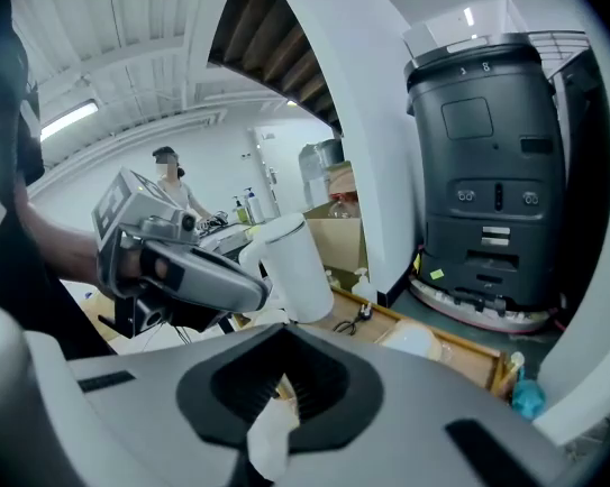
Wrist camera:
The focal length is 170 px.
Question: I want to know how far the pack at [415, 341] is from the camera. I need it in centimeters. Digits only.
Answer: 25.0

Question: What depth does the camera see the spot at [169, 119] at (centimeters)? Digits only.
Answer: 170.7

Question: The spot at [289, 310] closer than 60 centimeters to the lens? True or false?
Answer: true

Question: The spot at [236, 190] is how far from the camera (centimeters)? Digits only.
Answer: 279.5

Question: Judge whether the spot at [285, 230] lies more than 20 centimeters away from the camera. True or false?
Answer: true

